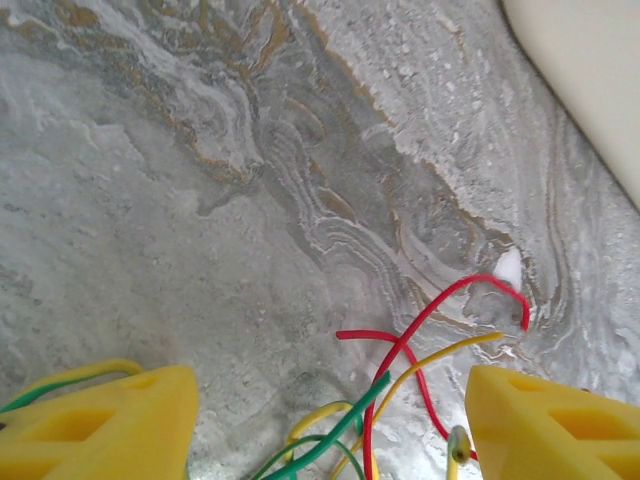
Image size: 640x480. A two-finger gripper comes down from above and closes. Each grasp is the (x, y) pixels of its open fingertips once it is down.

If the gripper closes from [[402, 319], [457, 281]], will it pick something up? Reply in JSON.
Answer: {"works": false, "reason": "slips"}

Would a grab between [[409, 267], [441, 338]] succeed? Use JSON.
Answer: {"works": true}

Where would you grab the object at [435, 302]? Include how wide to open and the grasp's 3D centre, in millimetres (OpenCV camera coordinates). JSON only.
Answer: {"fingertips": [[415, 266], [445, 330]], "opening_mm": 30, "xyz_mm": [39, 22, 145]}

